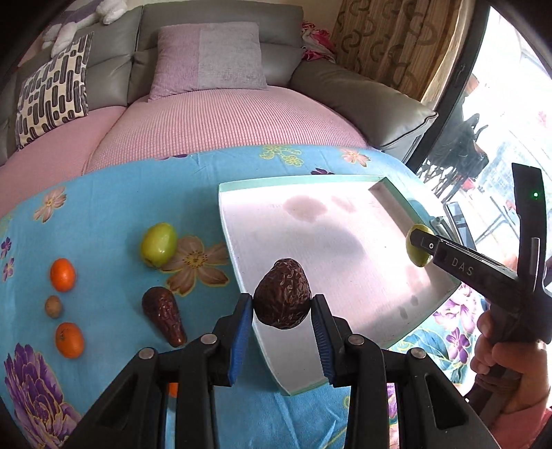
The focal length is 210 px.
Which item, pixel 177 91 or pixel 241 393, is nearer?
pixel 241 393

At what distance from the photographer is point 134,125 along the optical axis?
1.179 ft

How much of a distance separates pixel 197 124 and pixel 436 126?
3.520 ft

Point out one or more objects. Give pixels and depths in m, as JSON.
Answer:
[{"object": "brown fruit", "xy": [282, 294], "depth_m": 0.117}]

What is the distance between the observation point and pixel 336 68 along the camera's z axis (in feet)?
2.205

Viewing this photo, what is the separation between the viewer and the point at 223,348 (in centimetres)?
7.5

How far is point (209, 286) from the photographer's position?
195 mm

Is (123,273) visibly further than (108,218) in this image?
No

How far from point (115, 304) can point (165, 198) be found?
0.489 ft

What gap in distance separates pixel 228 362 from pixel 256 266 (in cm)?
14.6

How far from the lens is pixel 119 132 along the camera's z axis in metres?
0.344

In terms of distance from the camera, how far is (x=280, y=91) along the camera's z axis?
61.6 centimetres

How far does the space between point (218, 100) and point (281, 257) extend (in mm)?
500

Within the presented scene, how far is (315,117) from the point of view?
496 millimetres

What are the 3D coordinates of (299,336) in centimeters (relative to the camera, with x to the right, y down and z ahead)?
(1.8, 8.5, 17.9)

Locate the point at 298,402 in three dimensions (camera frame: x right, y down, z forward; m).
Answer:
(0.016, 0.136, 0.144)

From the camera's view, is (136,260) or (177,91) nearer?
(136,260)

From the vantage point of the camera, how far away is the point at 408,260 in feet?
0.865
